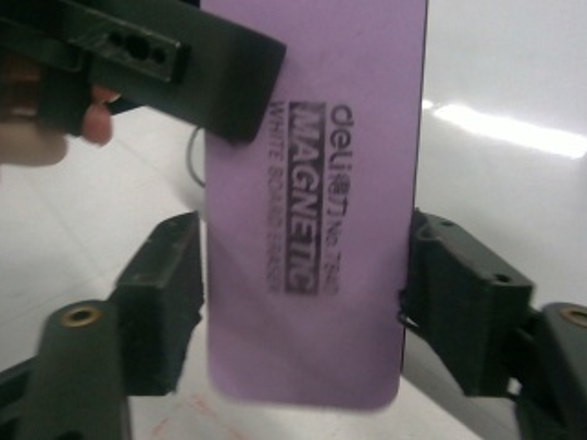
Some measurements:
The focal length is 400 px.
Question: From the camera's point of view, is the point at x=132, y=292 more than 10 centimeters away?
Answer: no

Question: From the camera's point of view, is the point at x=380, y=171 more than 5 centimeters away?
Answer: yes

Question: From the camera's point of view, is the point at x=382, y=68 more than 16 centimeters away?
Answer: no

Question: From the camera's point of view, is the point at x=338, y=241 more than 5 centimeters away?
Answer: yes

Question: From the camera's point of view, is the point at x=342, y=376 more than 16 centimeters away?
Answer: no

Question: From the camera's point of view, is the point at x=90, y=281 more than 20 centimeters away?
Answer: yes

